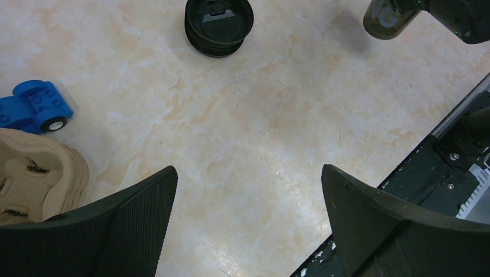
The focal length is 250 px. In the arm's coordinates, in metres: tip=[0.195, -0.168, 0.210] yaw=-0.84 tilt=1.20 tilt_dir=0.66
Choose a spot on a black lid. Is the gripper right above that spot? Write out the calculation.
Black lid: at (218, 18)
Where the gripper would land: (219, 198)
Error right in the picture ≈ -0.017 m
Error up in the picture ≈ 0.242 m
Picture right, in the arm's axes = (cos(yaw), sin(yaw)) = (cos(-0.84), sin(-0.84)) = (0.667, -0.745)
Picture up, in the arm's axes = (-sin(yaw), cos(yaw)) = (0.745, 0.667)
Move = error right * picture right + error up * picture up = -0.017 * (0.667, -0.745) + 0.242 * (0.745, 0.667) = (0.169, 0.174) m
Goal = tip + move = (0.195, -0.168) + (0.169, 0.174) = (0.364, 0.006) m
Distance to move = sqrt(0.169^2 + 0.174^2) = 0.243 m
Lined up (within 0.02 m)? 0.243 >= 0.02, so no
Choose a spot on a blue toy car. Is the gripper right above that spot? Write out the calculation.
Blue toy car: at (36, 112)
Where the gripper would land: (219, 198)
Error right in the picture ≈ -0.222 m
Error up in the picture ≈ 0.092 m
Picture right, in the arm's axes = (cos(yaw), sin(yaw)) = (cos(-0.84), sin(-0.84)) = (0.667, -0.745)
Picture up, in the arm's axes = (-sin(yaw), cos(yaw)) = (0.745, 0.667)
Move = error right * picture right + error up * picture up = -0.222 * (0.667, -0.745) + 0.092 * (0.745, 0.667) = (-0.080, 0.227) m
Goal = tip + move = (0.195, -0.168) + (-0.080, 0.227) = (0.115, 0.059) m
Distance to move = sqrt((-0.080)^2 + 0.227^2) = 0.241 m
Lined up (within 0.02 m)? 0.241 >= 0.02, so no
